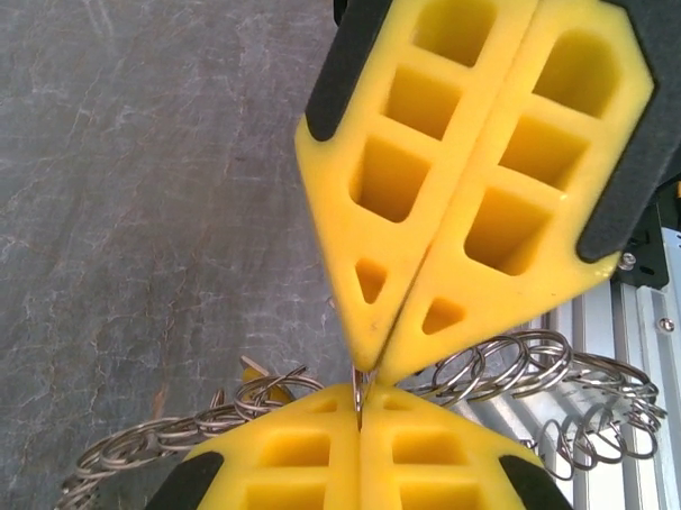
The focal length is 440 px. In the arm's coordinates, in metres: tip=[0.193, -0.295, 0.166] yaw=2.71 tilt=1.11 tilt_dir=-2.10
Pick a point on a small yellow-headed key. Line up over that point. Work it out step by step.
Small yellow-headed key: at (252, 376)
Spot straight below the gripper: (359, 404)
Error right in the picture ≈ -0.034 m
Error up in the picture ≈ 0.058 m
Picture right, in the arm's axes = (cos(yaw), sin(yaw)) = (cos(2.71), sin(2.71)) = (-0.908, 0.418)
Picture up, in the arm's axes = (-sin(yaw), cos(yaw)) = (-0.418, -0.908)
Move = error right * picture right + error up * picture up = -0.034 * (-0.908, 0.418) + 0.058 * (-0.418, -0.908) = (0.007, -0.067) m
Goal = tip + move = (0.193, -0.295) + (0.007, -0.067) = (0.200, -0.362) m
Distance to move = sqrt(0.007^2 + (-0.067)^2) = 0.067 m
Lined up before moving (within 0.02 m)? 0.067 >= 0.02, so no
